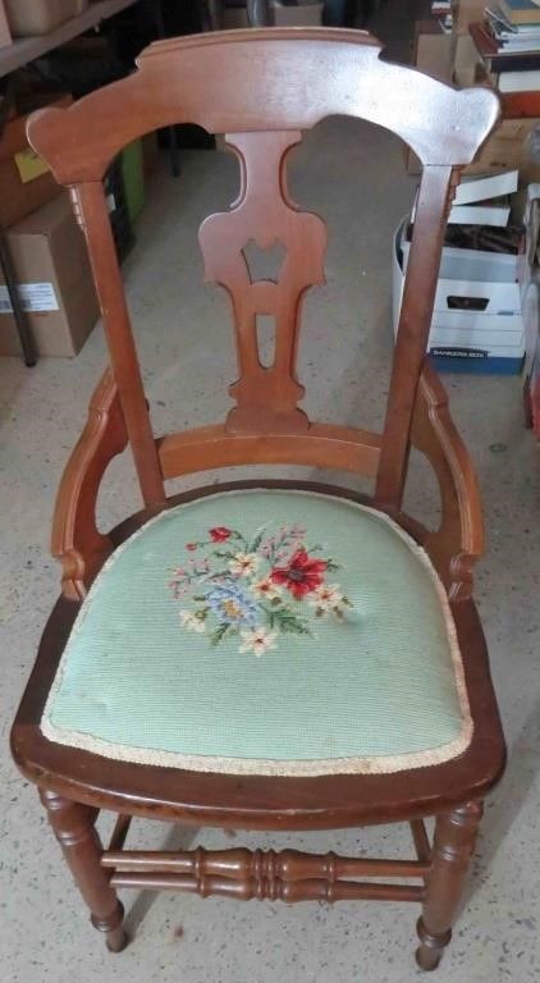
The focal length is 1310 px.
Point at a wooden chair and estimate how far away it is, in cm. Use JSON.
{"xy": [186, 574], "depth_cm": 123.6}
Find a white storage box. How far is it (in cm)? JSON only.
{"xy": [470, 309], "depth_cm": 208.7}
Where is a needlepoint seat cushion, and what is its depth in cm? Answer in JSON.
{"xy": [264, 643], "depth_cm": 116.8}
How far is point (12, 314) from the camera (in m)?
2.253
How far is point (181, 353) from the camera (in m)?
2.315
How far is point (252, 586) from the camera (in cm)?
122.2
